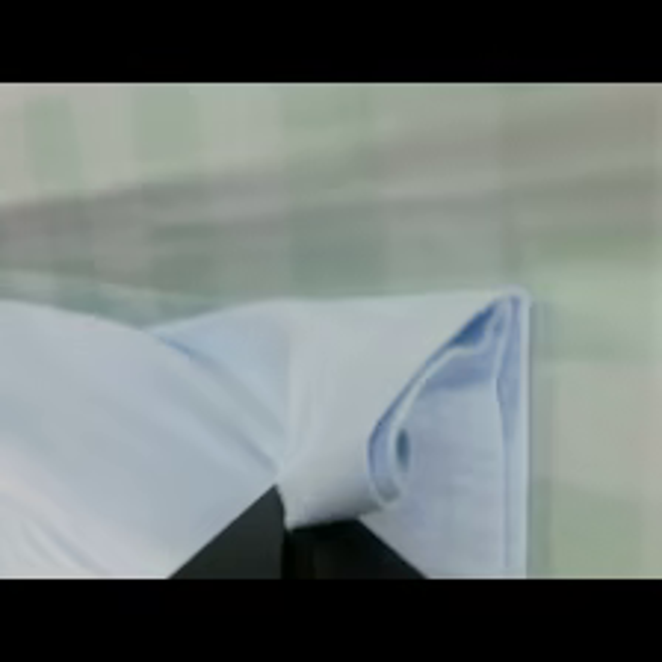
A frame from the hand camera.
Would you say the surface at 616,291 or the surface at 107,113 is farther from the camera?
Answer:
The surface at 107,113
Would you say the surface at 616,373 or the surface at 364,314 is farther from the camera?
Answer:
The surface at 364,314
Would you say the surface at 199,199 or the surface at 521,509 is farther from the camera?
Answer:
The surface at 199,199
